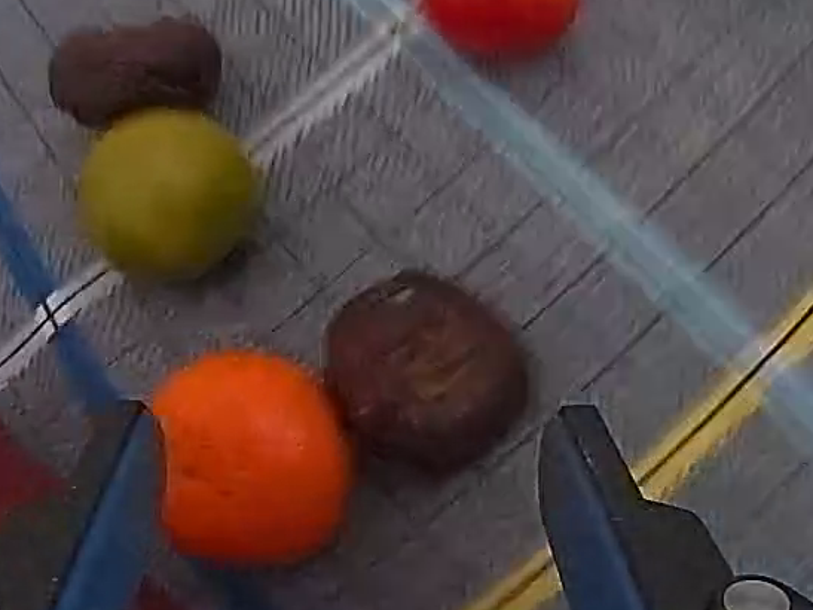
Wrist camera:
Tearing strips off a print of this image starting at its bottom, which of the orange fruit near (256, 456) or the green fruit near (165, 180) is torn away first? the orange fruit
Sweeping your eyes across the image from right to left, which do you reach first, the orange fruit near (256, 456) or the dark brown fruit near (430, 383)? the dark brown fruit
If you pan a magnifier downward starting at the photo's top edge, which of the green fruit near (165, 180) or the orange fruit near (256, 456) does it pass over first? the green fruit
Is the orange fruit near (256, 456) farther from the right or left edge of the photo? right
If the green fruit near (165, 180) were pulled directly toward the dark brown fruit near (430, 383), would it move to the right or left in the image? right
